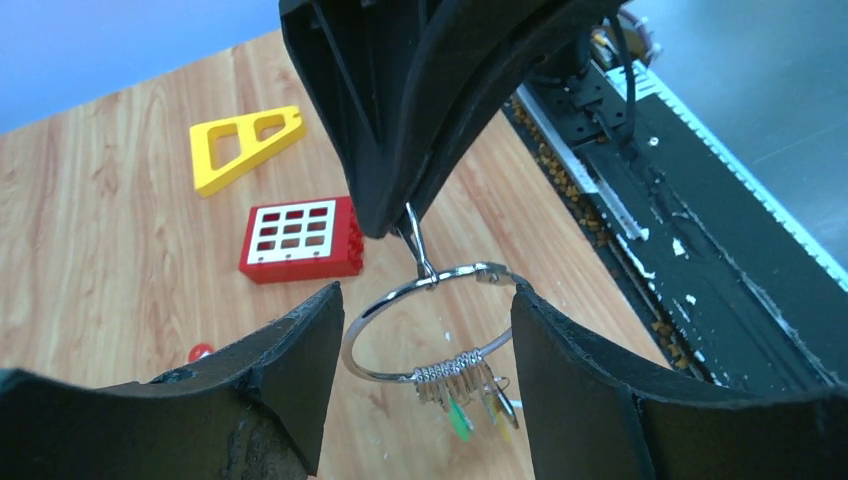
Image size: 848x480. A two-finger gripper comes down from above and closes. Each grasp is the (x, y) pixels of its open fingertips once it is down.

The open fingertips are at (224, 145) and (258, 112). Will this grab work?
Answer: Yes

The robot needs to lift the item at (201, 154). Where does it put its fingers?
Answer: [[237, 153], [315, 128]]

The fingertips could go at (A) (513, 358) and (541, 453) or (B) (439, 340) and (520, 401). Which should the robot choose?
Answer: B

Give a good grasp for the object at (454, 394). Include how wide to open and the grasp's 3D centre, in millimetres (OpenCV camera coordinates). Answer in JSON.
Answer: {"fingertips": [[448, 349], [466, 428]], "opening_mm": 43, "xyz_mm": [14, 78, 236]}

